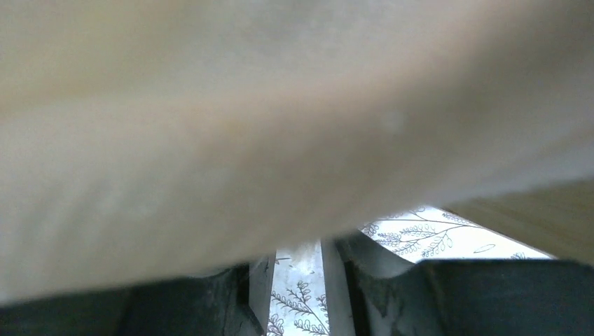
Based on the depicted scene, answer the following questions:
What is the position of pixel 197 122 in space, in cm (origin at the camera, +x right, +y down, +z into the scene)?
(-5.2, -2.5, 15.5)

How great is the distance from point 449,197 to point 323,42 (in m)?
0.10

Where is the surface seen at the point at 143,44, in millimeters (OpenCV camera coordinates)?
(-82, -67, 158)

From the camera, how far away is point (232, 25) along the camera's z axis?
0.15 m

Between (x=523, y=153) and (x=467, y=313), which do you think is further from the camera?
(x=523, y=153)

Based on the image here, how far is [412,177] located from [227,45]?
0.12 m

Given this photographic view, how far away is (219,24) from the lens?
155 mm

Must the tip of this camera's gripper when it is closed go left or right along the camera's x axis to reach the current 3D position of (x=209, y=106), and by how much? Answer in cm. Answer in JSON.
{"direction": "left", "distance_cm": 4.6}

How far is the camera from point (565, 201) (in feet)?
0.48

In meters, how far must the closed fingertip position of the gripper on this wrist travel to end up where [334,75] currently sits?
0.07

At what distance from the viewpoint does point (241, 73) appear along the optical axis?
157 millimetres

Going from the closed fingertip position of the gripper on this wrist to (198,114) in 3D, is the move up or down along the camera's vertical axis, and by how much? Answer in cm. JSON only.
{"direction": "up", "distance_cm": 4.8}

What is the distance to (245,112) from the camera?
153 millimetres

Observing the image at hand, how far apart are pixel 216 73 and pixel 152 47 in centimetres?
3.7

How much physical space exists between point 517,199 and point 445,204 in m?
0.04

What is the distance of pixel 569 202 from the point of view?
5.82 inches

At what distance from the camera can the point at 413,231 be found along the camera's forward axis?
15.2 centimetres

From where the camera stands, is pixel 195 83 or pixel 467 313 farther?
pixel 195 83

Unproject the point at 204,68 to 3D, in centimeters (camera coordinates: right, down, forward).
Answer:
(-5.0, -5.4, 15.7)

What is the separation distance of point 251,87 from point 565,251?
0.583 feet

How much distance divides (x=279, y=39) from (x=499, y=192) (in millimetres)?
135

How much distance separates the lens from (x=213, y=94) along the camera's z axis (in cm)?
15.7

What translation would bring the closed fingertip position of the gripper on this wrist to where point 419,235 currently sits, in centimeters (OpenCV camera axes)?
(6.1, 1.4, 0.2)

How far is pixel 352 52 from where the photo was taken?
0.501ft
